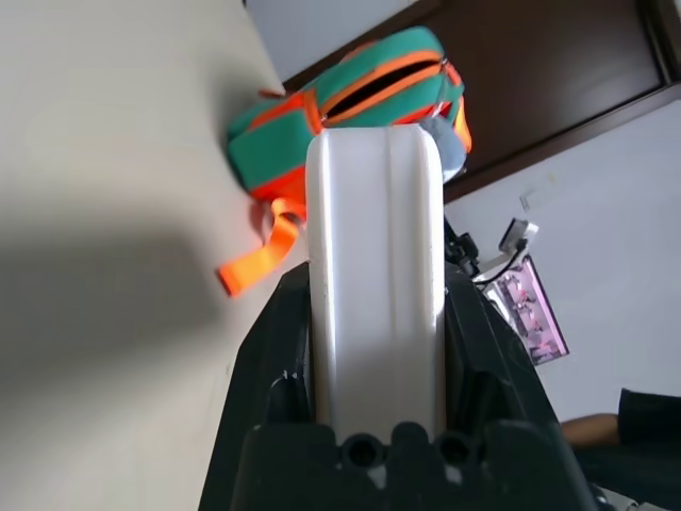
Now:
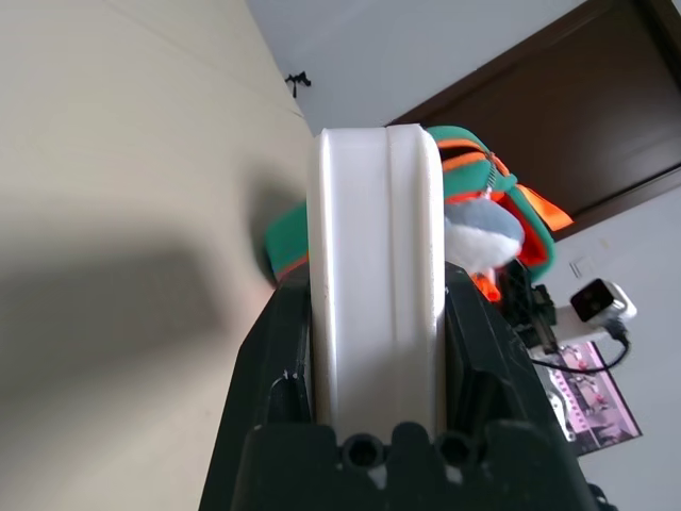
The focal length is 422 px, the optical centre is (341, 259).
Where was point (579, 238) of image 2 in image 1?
[529, 173]
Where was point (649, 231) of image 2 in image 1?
[594, 167]
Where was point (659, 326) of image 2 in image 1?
[593, 257]
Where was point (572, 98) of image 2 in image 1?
[534, 26]
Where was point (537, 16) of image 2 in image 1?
out of view
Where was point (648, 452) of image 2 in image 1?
[572, 368]
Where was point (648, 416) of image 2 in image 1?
[575, 337]
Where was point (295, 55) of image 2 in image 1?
out of view
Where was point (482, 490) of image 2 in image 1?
on the gripper
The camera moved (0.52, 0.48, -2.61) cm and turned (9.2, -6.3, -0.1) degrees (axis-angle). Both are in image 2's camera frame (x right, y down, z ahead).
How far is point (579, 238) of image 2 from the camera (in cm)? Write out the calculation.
Match in image 1: (529, 173)
Lens distortion: small
With the camera's turn undone = (529, 173) rotated by (-9.2, 6.3, 0.1) degrees = (583, 239)
Disparity in x = 583 - 579 = 4 px, too small to triangulate
Estimated depth: about 227.8 cm
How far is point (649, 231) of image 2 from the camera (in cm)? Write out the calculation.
Match in image 1: (594, 167)
Lens distortion: small
With the camera's turn undone = (594, 167) rotated by (-9.2, 6.3, 0.1) degrees = (655, 232)
Disparity in x = 655 - 649 = 6 px, too small to triangulate
Estimated depth: about 218.9 cm
